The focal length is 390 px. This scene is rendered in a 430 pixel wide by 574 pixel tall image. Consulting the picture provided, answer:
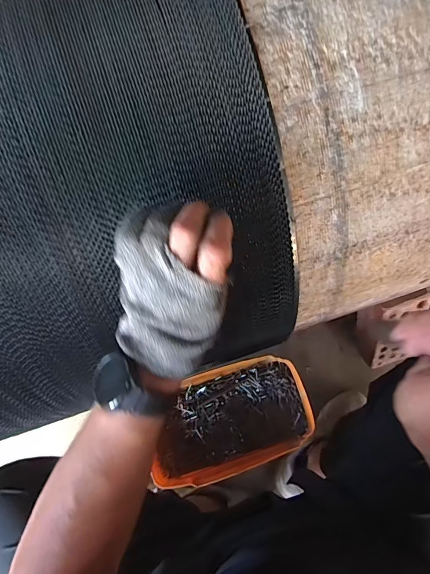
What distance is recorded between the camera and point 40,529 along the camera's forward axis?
1.015 feet

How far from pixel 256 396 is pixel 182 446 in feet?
0.385

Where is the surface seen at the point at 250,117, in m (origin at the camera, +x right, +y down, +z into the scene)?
(0.033, -0.155, 0.351)

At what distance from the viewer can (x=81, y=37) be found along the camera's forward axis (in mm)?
333

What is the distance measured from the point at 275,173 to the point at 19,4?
0.257 metres

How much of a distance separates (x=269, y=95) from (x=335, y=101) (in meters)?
0.065

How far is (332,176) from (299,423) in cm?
33.0

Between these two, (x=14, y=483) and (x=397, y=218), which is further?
(x=14, y=483)

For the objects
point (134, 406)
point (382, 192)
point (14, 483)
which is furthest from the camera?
point (14, 483)

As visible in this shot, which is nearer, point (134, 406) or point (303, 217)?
point (134, 406)

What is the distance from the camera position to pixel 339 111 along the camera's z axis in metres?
0.364

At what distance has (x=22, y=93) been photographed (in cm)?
32.4

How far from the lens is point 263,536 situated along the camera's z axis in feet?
1.486

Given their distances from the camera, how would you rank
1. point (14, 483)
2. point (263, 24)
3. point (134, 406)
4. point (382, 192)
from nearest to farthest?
1. point (134, 406)
2. point (263, 24)
3. point (382, 192)
4. point (14, 483)

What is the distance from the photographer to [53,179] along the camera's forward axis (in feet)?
1.092

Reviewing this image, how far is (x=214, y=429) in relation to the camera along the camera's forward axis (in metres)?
0.507

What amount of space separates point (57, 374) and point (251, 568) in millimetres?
282

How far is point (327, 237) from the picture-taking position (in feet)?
1.360

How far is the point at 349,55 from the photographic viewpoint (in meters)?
0.359

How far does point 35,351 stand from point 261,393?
293mm

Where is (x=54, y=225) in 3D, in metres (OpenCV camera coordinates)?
(-0.137, -0.053, 0.341)

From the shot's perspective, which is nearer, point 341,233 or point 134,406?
point 134,406

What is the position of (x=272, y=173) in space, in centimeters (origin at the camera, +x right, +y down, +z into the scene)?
(5.5, -10.8, 36.5)
